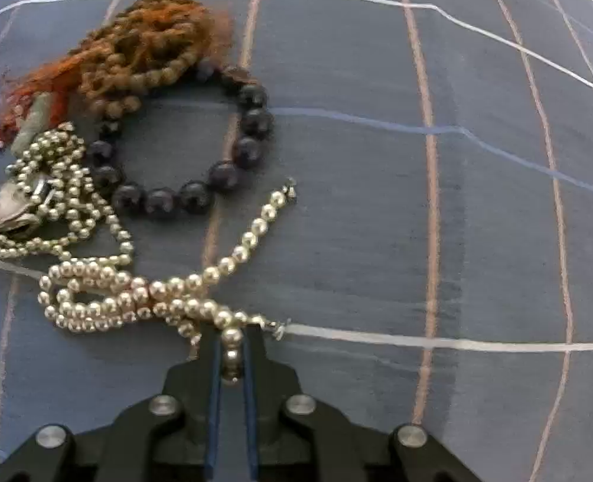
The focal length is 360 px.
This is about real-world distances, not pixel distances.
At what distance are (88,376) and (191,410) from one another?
0.074 m

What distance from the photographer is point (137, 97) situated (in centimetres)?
13.6

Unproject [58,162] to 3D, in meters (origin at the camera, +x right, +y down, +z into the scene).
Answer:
(-0.105, -0.037, 0.135)

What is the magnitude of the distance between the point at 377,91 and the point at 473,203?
68 mm

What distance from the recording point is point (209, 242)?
0.450 ft

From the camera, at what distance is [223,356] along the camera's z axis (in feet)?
0.353

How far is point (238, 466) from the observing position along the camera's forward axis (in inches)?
4.58

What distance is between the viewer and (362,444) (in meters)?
0.072

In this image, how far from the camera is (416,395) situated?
0.128 m

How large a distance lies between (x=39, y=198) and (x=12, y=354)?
7.2 centimetres

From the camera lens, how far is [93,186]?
0.134 m

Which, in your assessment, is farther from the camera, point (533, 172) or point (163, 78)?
point (533, 172)

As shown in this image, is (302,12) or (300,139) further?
(302,12)

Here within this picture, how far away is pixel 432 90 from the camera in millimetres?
163

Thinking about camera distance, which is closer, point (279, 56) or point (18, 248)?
point (18, 248)

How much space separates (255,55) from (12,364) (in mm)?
186

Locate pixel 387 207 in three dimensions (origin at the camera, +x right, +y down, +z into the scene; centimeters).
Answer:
(3.8, -1.4, 14.6)

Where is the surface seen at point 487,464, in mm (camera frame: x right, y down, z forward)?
(91, 97, 123)

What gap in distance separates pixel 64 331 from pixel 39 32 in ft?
0.627

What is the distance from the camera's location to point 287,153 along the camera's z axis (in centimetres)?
14.9
